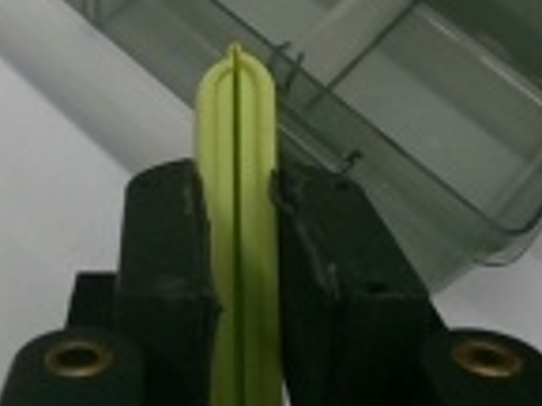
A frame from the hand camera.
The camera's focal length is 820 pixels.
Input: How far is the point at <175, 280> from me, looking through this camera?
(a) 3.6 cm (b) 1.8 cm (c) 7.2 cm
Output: (c) 7.2 cm
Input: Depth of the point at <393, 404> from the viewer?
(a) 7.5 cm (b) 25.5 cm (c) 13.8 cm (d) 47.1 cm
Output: (a) 7.5 cm
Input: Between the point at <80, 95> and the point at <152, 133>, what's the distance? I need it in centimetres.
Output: 1.8 cm
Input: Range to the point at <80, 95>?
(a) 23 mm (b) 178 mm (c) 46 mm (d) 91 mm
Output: (b) 178 mm
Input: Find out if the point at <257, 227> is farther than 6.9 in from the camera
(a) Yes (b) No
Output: (b) No
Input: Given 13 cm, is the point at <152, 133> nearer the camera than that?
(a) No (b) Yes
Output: (a) No
